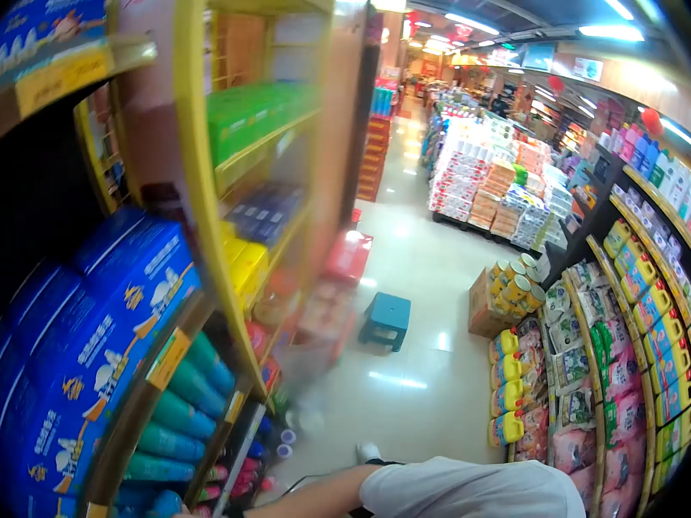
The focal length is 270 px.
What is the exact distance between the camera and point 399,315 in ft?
4.99

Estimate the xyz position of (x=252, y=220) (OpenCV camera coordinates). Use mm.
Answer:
(-237, -99, 650)

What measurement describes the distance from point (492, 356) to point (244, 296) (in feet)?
5.83

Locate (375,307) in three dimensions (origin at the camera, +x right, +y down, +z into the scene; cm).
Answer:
(17.4, 27.2, 148.7)

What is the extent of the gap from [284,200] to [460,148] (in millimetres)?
2175

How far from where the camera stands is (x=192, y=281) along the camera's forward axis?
0.33m

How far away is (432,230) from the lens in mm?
2466

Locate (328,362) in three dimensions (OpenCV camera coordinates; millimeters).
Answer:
(-79, 503, 1219)

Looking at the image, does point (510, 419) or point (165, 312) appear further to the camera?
point (510, 419)

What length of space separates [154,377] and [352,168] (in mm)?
1188

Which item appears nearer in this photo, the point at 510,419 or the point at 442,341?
the point at 510,419

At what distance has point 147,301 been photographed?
243mm

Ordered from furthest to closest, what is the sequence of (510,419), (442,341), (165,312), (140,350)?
(442,341) > (510,419) > (165,312) > (140,350)

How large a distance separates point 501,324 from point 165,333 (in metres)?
2.04

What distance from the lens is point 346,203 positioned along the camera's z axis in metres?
1.31

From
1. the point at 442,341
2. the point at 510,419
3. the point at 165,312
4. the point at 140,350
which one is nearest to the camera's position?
the point at 140,350

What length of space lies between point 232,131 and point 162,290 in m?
0.22

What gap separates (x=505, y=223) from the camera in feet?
8.51

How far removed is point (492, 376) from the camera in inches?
58.36

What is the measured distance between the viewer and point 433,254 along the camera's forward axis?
2230 mm

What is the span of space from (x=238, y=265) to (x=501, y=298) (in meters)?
1.71

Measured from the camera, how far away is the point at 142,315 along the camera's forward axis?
0.24m
